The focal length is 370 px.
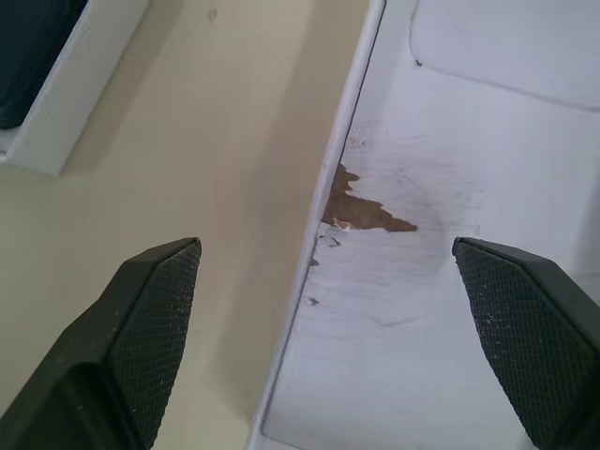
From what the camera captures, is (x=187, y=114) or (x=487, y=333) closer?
(x=487, y=333)

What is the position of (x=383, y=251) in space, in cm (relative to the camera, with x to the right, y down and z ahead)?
(2.7, 0.8, 11.2)

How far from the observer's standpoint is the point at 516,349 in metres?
0.074

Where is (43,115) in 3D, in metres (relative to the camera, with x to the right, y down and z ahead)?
(-0.076, -0.033, 0.111)

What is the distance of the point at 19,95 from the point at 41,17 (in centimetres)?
2.5

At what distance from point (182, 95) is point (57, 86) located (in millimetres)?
38

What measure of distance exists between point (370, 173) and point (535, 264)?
0.176 feet

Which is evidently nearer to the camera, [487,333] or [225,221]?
[487,333]

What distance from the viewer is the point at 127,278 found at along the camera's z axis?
0.070 metres

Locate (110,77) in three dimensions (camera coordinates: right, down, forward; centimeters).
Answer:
(-6.6, -5.3, 13.1)

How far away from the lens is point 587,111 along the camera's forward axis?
115mm

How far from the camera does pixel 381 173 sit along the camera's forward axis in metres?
0.115

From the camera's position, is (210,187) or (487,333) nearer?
(487,333)

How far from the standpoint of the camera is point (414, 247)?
11.2cm

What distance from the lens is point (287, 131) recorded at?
4.84 inches

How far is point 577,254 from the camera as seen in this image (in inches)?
4.39

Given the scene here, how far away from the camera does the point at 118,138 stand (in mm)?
131

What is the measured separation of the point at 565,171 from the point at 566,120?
0.016m

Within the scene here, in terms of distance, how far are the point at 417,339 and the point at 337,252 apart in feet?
0.114

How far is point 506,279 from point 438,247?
1.31 inches

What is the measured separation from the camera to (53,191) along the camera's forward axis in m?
0.130
